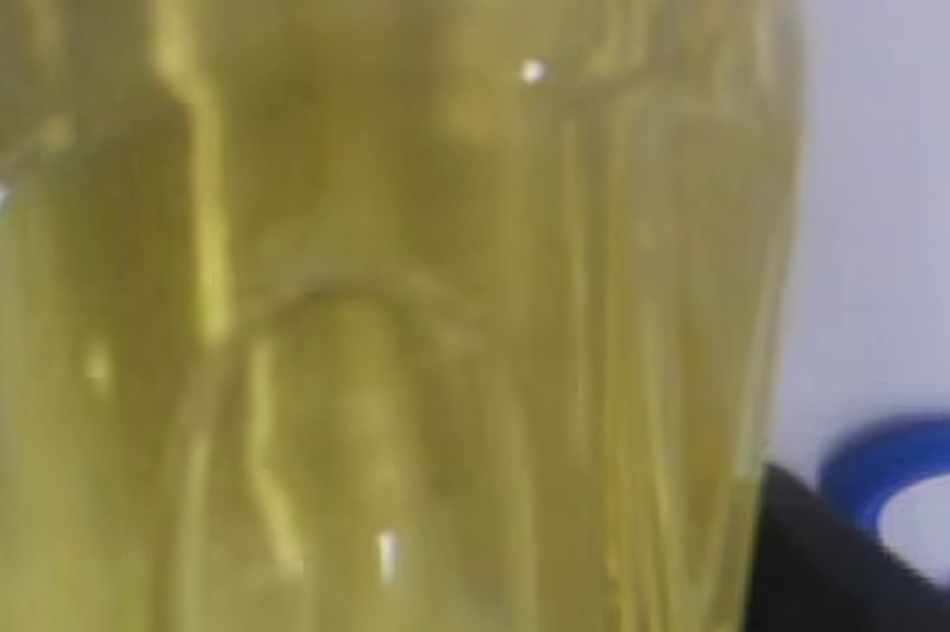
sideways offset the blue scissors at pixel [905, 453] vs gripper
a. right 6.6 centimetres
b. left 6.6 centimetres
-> a.
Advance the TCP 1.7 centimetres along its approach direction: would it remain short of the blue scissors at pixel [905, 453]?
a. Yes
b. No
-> a.
